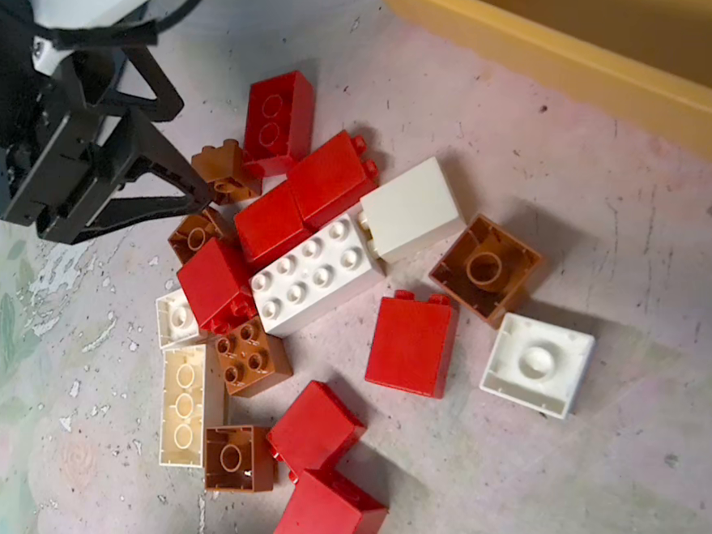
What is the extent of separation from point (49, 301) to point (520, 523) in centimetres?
34.8

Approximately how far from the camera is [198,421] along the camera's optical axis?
0.961 feet

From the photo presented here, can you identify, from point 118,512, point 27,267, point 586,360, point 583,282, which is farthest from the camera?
point 27,267

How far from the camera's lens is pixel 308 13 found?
0.358m

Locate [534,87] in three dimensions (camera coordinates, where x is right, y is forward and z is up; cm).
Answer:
(7.4, 29.2, 7.4)

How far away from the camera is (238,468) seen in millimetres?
274

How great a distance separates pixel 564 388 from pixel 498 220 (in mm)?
76

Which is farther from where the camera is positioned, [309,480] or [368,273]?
[368,273]

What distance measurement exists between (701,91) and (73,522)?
376 millimetres

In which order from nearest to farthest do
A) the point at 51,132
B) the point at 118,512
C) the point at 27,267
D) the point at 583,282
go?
the point at 51,132 < the point at 583,282 < the point at 118,512 < the point at 27,267

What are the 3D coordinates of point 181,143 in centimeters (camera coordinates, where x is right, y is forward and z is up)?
(-12.2, 37.5, 8.1)

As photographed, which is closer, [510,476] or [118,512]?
[510,476]

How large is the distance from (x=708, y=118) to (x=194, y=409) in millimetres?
237

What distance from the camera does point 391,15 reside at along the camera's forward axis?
13.08 inches

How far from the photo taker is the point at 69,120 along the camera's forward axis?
199 millimetres

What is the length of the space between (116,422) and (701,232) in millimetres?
313

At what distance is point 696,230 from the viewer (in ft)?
0.832

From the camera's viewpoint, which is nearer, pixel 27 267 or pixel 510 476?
pixel 510 476

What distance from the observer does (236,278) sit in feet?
0.966

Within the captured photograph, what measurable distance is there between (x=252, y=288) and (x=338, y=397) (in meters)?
0.071

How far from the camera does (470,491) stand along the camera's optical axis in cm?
25.4

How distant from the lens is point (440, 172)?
0.925 ft

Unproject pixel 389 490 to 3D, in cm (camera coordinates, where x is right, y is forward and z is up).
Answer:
(1.3, 26.5, -9.8)
